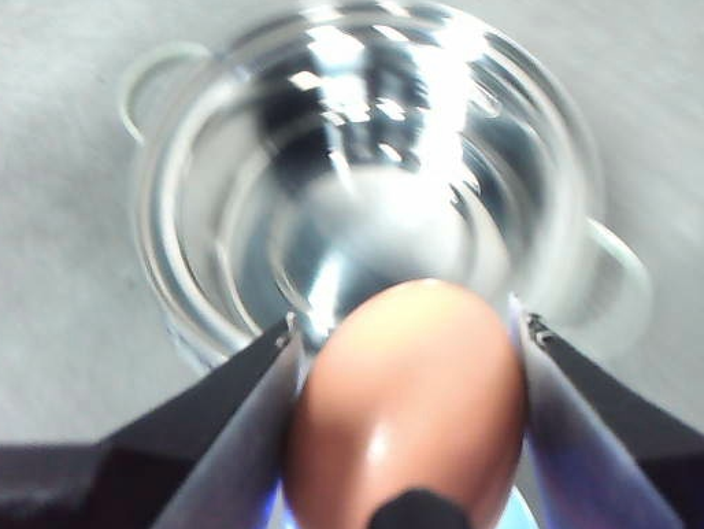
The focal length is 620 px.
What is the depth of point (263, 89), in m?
0.356
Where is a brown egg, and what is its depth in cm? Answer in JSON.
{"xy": [411, 402], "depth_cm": 9.7}
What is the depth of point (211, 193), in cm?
35.2
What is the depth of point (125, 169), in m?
0.466
